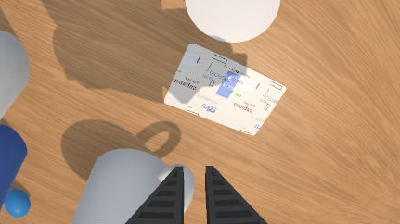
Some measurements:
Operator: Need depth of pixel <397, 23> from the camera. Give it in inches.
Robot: About 5.9 in from the camera.
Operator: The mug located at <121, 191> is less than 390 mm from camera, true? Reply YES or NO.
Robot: YES.
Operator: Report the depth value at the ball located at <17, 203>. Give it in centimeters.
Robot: 22.5 cm.
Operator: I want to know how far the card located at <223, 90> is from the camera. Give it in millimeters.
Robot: Depth: 184 mm.
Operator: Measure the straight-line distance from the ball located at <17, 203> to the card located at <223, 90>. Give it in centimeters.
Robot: Roughly 28.7 cm.
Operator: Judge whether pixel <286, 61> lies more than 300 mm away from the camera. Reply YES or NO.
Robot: NO.
